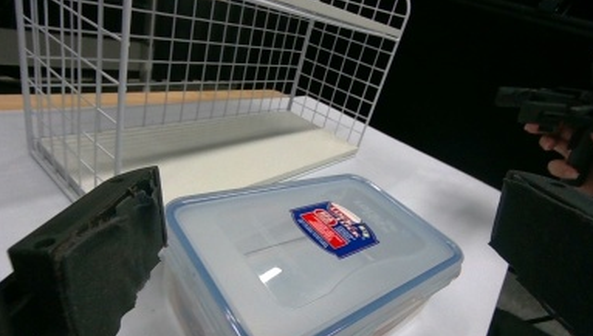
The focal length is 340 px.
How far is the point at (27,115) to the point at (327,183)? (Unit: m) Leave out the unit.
0.279
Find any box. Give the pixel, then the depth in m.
(310,254), 0.200 metres
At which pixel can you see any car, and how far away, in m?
car not found
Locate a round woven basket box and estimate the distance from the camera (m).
no round woven basket box in this image
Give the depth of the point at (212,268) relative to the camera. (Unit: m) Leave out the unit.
0.170
